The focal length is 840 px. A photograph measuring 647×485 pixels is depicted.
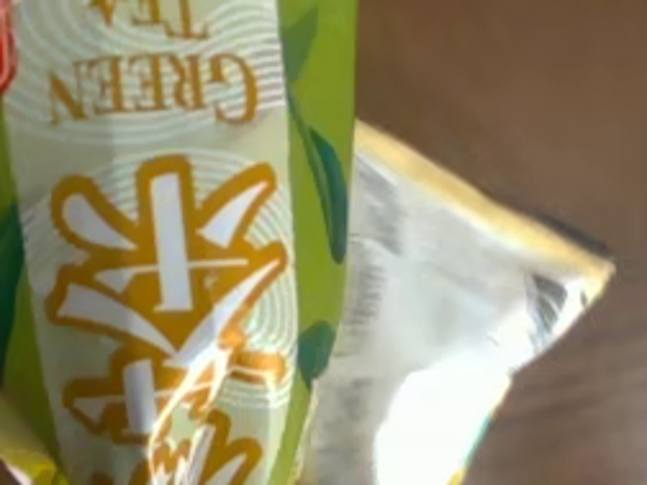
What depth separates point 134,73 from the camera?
0.084 meters

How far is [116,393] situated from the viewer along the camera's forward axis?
0.262 ft

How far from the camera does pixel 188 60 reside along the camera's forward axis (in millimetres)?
87

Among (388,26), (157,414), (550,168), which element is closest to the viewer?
(157,414)

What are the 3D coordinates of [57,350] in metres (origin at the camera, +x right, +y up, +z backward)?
(-0.027, -0.011, -0.081)

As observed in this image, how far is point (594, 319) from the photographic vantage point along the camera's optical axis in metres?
0.318

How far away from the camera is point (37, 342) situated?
0.081 m

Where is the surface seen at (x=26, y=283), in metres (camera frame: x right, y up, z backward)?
(-0.030, -0.004, -0.082)

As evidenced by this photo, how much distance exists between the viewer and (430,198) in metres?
0.253

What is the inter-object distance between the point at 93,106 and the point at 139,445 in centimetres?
3.4

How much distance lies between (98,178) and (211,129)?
0.043ft

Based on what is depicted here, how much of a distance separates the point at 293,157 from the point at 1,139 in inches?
1.26

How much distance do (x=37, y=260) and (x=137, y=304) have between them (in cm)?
1.1

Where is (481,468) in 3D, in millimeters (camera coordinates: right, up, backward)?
(54, -80, -303)

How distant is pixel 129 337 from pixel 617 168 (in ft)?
0.898

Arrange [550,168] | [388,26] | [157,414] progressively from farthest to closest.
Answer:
[550,168] → [388,26] → [157,414]

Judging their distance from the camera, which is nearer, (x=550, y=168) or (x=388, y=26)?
(x=388, y=26)

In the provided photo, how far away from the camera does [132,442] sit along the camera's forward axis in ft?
0.259

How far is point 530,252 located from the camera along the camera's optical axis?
269 mm

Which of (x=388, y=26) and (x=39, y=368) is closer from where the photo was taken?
(x=39, y=368)

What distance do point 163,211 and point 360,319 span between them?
156mm

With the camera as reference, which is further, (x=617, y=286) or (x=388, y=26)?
(x=617, y=286)

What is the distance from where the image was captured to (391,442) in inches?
9.38
